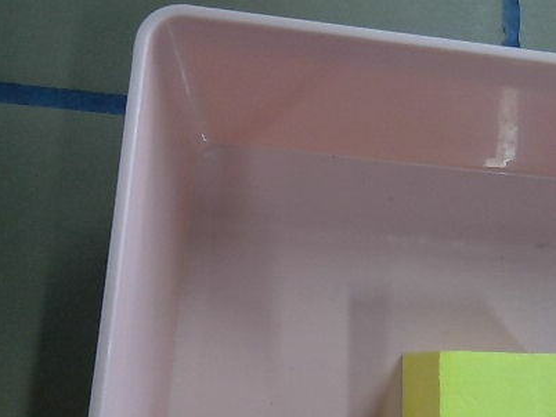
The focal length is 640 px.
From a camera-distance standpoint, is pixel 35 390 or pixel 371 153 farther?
pixel 371 153

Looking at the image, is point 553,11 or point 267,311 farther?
point 553,11

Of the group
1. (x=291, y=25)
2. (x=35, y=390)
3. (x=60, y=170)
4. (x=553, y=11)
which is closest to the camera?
(x=291, y=25)

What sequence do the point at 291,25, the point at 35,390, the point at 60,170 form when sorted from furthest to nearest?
1. the point at 60,170
2. the point at 35,390
3. the point at 291,25

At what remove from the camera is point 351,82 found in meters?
0.251

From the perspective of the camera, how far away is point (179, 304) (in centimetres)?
29.6

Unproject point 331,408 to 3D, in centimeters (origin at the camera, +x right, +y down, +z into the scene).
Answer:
(2.4, 9.1, 28.8)

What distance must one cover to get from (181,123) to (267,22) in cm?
7.1

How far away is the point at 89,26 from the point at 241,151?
0.097 metres

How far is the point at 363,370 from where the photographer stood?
29.3 cm

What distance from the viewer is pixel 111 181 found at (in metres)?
0.311

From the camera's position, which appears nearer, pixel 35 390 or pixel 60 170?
pixel 35 390

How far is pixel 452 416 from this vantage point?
23.3 centimetres

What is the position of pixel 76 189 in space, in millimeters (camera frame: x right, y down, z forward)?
(-93, -8, 310)

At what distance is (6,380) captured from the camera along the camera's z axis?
28.8 cm

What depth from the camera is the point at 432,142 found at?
11.68 inches

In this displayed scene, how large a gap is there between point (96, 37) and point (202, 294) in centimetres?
13.7

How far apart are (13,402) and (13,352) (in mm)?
22

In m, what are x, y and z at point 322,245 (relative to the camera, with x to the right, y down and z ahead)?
(0.021, 0.017, 0.306)

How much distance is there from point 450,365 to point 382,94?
10.9 cm

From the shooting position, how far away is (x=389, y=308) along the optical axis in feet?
0.985

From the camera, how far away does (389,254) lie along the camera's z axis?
1.006 feet

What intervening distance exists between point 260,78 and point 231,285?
0.322 ft
